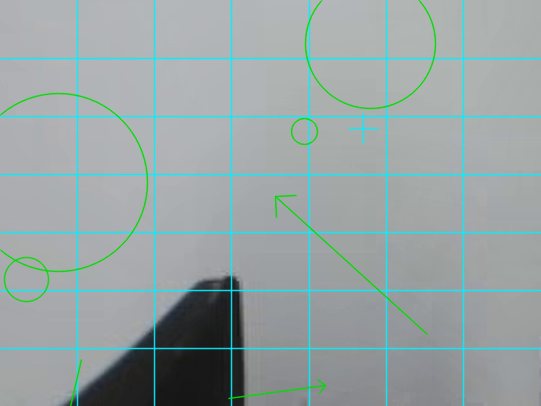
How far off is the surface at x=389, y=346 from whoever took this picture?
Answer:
29 cm
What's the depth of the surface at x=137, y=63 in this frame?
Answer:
37 cm
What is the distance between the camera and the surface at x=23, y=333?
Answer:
32 cm
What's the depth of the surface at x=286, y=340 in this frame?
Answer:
30 cm
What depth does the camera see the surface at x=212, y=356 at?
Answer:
10 cm
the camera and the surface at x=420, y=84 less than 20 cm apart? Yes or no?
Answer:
no
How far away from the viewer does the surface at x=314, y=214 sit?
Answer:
32 cm
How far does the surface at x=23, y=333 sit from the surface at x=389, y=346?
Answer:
13 cm
